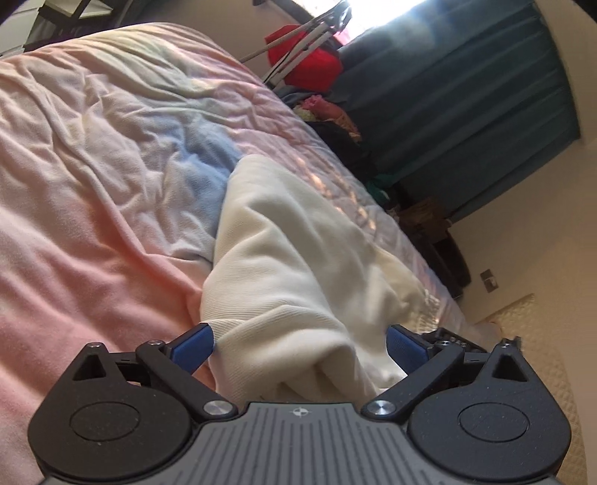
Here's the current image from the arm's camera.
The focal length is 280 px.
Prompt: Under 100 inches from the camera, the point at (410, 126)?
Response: Yes.

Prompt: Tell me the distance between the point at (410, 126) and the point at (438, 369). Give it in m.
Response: 1.847 metres.

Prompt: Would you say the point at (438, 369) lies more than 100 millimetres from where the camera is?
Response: No.

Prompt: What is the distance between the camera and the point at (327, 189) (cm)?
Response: 58.2 centimetres.

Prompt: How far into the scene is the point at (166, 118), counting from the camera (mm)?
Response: 275 millimetres.

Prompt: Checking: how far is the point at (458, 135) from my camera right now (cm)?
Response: 153.9 centimetres.

